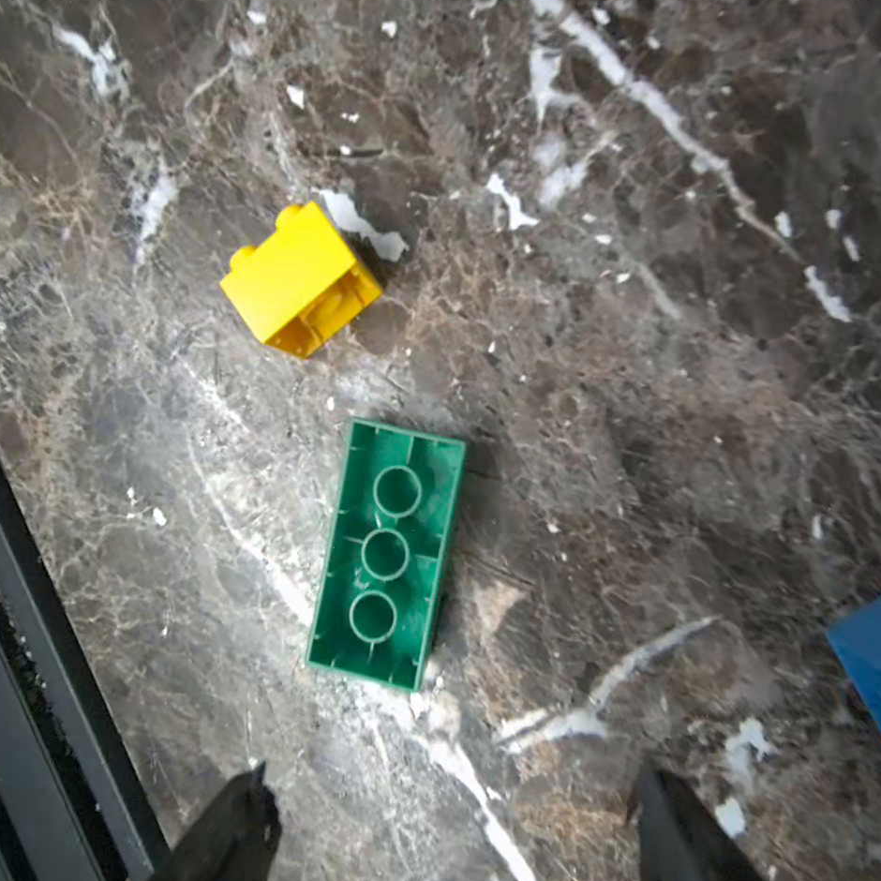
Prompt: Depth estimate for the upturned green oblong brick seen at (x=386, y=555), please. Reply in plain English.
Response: The depth is 6.8 inches.

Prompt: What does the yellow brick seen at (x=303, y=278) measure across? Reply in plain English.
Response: About 1.3 inches, judging by the image.

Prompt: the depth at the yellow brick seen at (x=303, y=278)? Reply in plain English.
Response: Depth: 6.3 inches.

